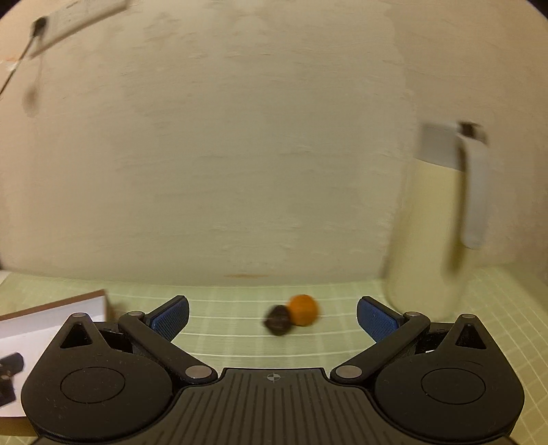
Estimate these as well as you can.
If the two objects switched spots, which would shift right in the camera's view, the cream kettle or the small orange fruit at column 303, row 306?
the small orange fruit
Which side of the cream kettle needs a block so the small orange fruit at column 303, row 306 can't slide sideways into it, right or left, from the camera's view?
left
